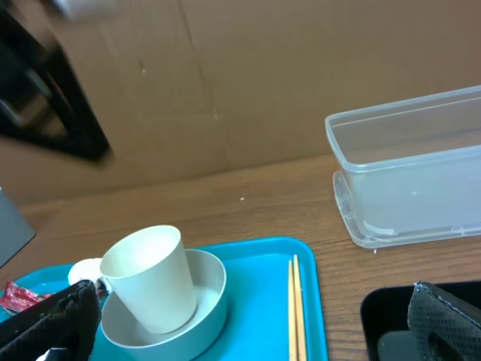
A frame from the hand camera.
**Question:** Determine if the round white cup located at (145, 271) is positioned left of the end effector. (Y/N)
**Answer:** Y

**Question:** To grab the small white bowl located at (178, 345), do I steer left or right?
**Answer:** Left

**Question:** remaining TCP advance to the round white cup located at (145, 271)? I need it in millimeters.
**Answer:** 143 mm

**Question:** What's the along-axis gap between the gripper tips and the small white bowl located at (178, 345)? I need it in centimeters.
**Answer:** 11.5 cm

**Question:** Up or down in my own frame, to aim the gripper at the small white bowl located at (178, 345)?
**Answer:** Down

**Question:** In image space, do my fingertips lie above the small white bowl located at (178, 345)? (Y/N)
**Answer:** Y

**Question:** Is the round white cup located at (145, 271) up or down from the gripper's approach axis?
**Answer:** Down

